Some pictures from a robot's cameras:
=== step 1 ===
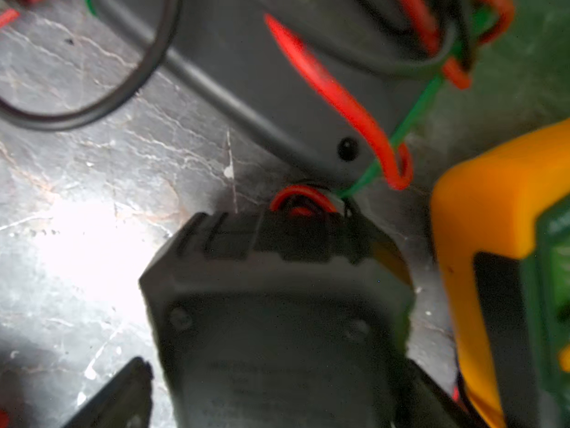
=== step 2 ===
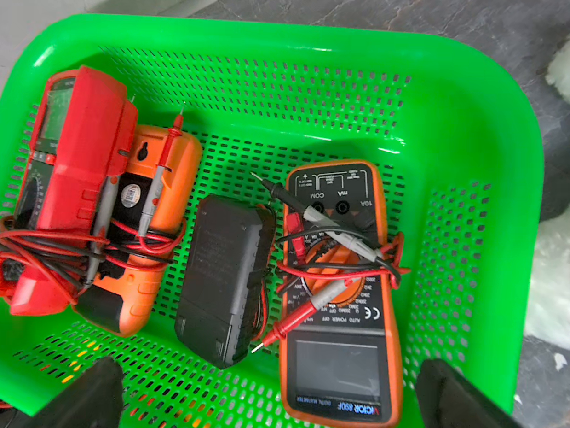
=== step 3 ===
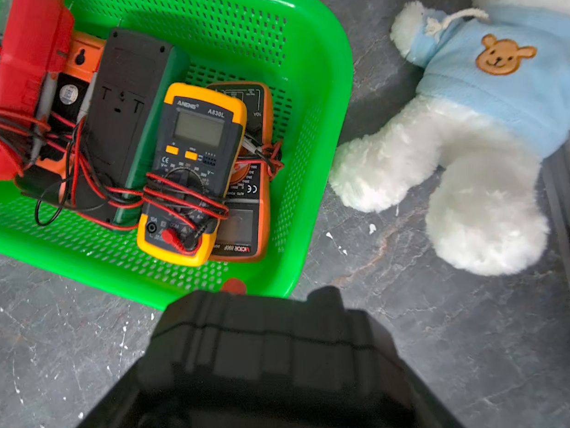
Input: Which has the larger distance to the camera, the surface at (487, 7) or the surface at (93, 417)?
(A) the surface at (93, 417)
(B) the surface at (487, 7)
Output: B
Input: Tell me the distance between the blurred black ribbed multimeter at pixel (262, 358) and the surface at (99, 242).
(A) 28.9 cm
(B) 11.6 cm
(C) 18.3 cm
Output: A
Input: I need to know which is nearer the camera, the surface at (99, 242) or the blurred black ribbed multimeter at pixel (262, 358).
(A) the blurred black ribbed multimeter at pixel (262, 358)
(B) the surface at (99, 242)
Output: A
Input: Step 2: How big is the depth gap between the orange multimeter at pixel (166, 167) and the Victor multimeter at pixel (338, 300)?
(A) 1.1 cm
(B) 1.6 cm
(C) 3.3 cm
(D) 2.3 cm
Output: C
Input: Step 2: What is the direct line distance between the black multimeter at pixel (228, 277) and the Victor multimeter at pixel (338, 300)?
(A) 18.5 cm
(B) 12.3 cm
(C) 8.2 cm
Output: C
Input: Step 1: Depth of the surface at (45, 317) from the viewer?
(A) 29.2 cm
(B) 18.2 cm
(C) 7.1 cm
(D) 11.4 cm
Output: D
